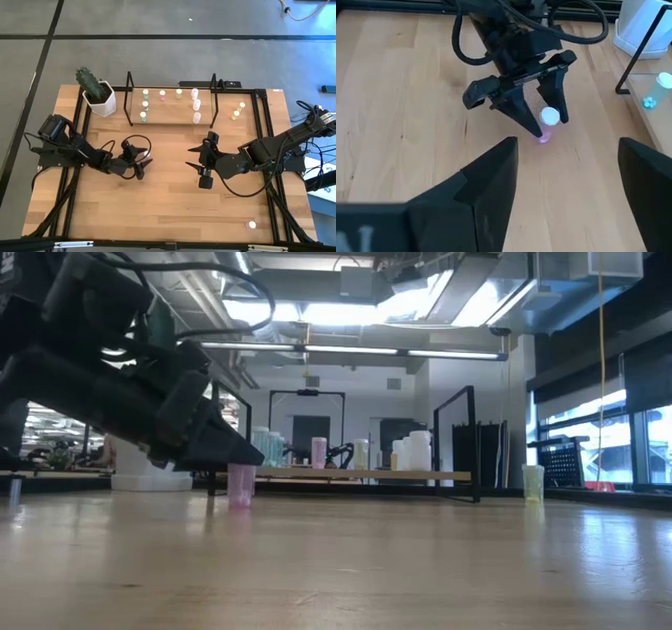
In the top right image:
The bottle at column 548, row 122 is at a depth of 37.2 centimetres.
